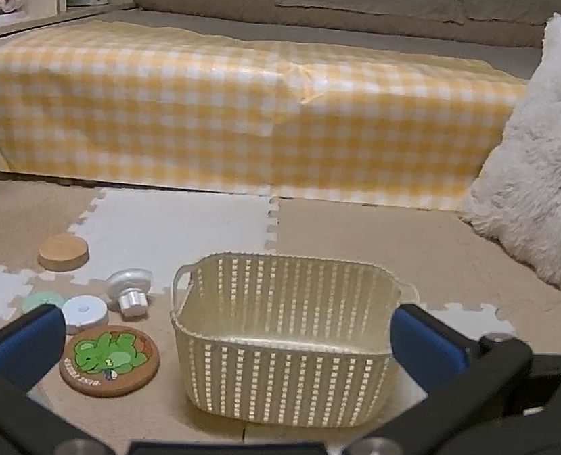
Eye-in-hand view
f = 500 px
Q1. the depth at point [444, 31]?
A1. 168.2 centimetres

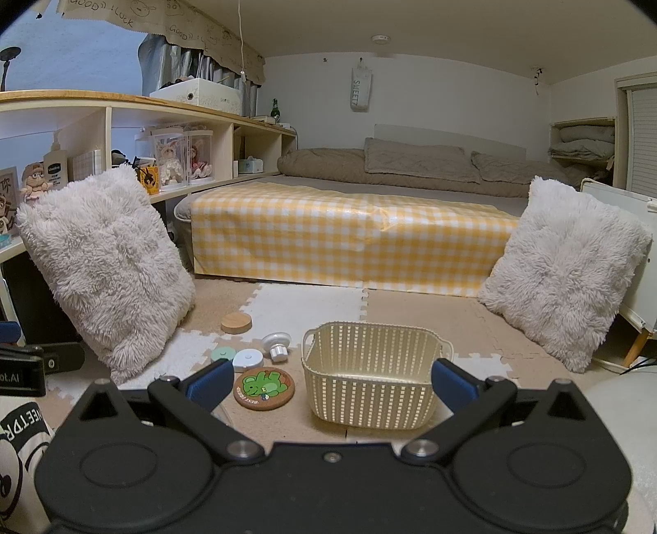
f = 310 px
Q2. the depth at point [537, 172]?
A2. 164.2 centimetres

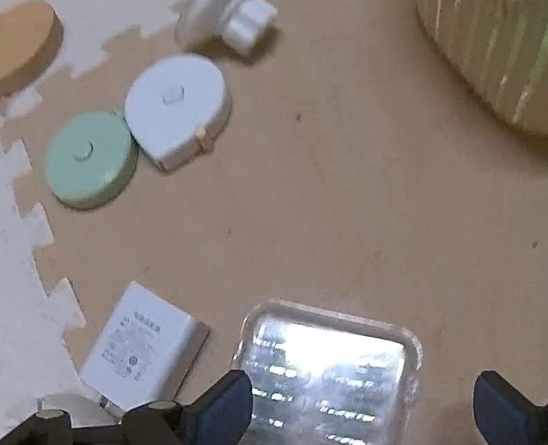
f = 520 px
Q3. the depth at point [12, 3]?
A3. 31.7 centimetres

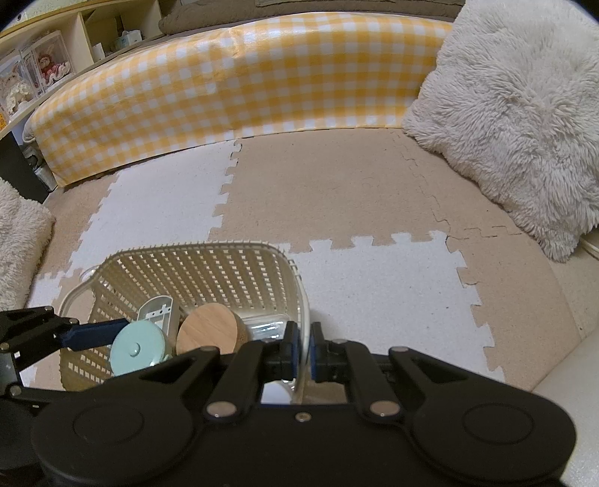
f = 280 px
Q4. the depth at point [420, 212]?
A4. 32.8 centimetres

